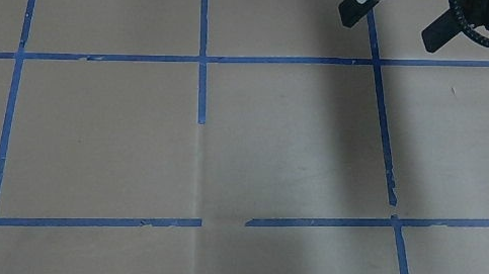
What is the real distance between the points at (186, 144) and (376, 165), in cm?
24.4
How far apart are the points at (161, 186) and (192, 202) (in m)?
0.045
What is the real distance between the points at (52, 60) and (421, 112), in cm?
50.3
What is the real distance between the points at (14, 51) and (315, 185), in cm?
44.8
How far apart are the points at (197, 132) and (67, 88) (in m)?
0.187
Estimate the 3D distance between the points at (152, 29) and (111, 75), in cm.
9.3
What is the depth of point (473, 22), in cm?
56.7
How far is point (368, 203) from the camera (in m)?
0.872
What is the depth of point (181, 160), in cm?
89.1
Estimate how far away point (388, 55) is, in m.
0.985
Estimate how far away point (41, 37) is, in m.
0.979
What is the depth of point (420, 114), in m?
0.941
